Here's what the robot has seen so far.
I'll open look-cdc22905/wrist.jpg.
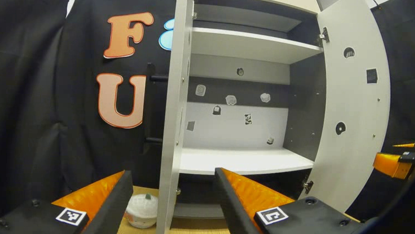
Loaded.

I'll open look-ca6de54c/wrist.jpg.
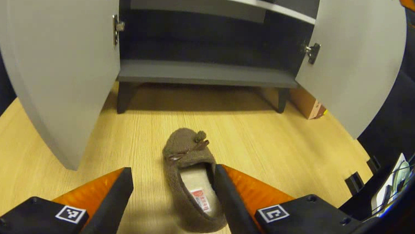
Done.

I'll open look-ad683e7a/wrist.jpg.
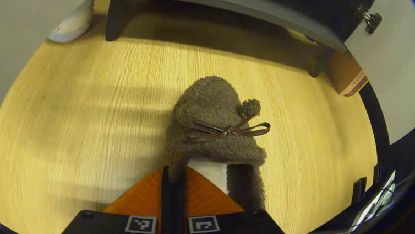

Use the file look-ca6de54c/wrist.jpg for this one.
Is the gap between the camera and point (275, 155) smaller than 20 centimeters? no
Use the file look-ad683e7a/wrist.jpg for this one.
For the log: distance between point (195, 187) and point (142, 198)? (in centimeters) ~3.7 centimeters
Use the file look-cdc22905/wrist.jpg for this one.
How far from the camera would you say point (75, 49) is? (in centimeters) ~82.5 centimeters
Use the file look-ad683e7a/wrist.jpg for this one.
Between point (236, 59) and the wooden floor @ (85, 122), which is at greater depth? point (236, 59)
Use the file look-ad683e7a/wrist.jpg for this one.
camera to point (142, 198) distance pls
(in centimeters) ~9.4 centimeters
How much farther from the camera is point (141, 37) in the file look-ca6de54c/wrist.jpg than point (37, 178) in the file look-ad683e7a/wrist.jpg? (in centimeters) 37.9 centimeters
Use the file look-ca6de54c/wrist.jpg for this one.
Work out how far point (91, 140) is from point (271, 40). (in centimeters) ~67.8 centimeters
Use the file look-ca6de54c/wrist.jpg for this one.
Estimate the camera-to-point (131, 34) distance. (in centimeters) ~50.1 centimeters
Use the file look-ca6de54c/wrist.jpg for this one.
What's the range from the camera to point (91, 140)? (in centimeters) ~33.0 centimeters
